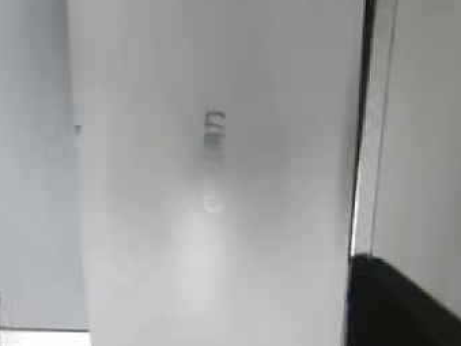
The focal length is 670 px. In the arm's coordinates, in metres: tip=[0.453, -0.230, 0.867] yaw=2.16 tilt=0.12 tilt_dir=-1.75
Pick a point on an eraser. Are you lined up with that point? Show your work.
Eraser: pixel (212, 136)
Going straight down, the gripper lands at: (180, 198)
Gap right in the image ≈ 0.008 m
Gap up in the image ≈ 0.015 m
Image right, in the arm's axes = (cos(yaw), sin(yaw)) = (cos(2.16), sin(2.16)) = (-0.556, 0.831)
Image up, in the arm's axes = (-sin(yaw), cos(yaw)) = (-0.831, -0.556)
Move = gap right · image right + gap up · image up = 0.008 · (-0.556, 0.831) + 0.015 · (-0.831, -0.556) = (-0.017, -0.002) m
Goal = tip + move = (0.453, -0.230) + (-0.017, -0.002) = (0.436, -0.232) m
Distance to move = √((-0.017)² + (-0.002)²) = 0.017 m
Lined up (within 0.02 m)? 0.017 < 0.02, so yes
